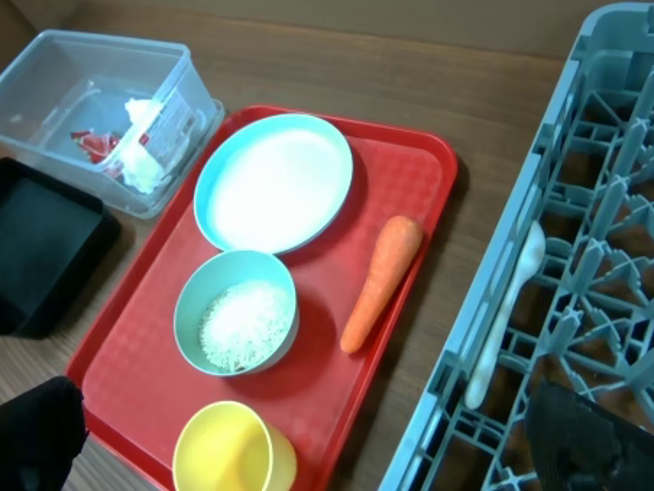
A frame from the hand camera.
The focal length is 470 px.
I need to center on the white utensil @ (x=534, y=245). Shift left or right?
right

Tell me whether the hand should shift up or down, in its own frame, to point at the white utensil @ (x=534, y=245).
down

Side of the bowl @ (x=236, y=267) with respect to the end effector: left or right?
left

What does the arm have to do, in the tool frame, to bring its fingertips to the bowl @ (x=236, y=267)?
left: 67 mm, down: 151 mm, forward: 327 mm

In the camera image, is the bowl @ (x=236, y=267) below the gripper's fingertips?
no

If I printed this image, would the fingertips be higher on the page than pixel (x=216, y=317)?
no

